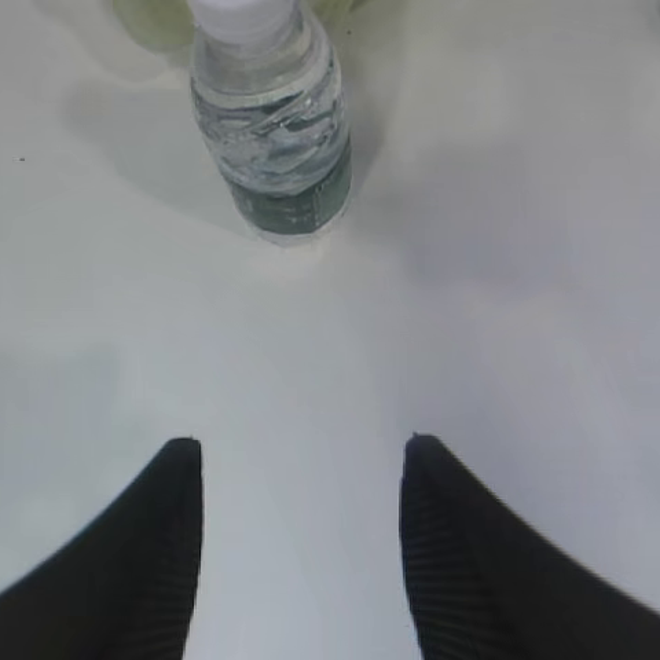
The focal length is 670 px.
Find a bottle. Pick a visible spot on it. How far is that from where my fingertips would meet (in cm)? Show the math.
Where the fingertips would meet: pixel (301, 486), depth: about 12.0 cm
Bottle: pixel (270, 124), depth: about 22.9 cm
Ahead = object depth - fingertip depth = 22.9 - 12.0 = 10.9 cm
Right of the fingertips: about -0.8 cm
Down from the fingertips: about -9.4 cm
Total distance = sqrt(ahead^2 + right^2 + down^2) = sqrt(10.9^2 + (-0.8)^2 + (-9.4)^2) = 14.4 cm
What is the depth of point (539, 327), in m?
0.329
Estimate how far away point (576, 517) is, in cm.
30.9
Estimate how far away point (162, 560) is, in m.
0.089
